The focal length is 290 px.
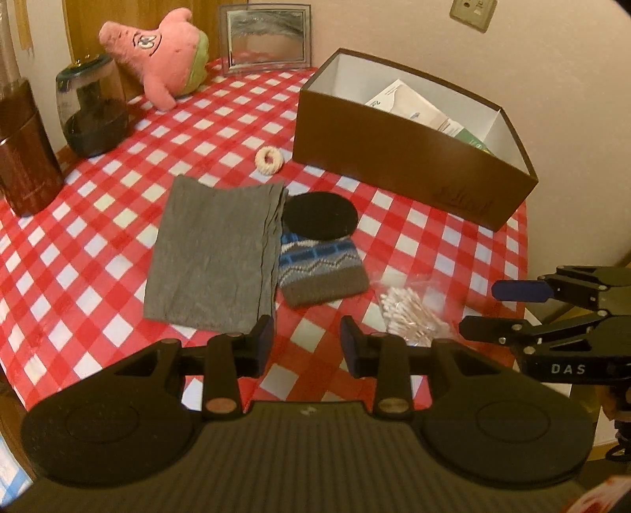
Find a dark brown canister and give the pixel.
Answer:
(23, 157)

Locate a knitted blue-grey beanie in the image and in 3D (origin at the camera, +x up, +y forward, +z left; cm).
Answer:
[319,272], at (-2.2, 29.7, -1.2)

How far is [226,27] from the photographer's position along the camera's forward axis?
0.49 m

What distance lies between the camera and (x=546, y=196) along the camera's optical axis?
554 mm

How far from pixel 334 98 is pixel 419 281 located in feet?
0.79

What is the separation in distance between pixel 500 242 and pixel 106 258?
54.3 cm

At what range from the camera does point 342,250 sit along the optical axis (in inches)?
12.45

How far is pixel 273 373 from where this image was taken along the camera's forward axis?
0.820ft

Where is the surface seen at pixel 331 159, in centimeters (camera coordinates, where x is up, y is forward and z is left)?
(12.6, 39.5, -3.2)

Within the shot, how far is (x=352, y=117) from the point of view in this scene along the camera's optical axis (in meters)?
0.33

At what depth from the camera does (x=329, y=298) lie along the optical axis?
0.961 feet

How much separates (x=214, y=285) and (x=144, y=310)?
76mm

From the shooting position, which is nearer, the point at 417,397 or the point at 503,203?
the point at 417,397

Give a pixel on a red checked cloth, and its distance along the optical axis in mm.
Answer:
(79, 236), 298 mm

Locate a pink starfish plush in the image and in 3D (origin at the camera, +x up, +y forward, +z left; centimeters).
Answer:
(157, 51), at (35.7, 38.8, 27.0)

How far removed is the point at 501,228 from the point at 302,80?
20.30 inches

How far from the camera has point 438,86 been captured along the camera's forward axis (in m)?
0.46

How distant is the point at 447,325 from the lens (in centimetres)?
28.4

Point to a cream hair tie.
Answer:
(269, 159)

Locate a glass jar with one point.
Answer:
[92, 110]

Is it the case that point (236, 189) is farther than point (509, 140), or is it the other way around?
point (509, 140)

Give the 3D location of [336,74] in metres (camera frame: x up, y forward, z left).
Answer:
(0.347, 0.504, -0.058)

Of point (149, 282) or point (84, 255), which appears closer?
point (149, 282)
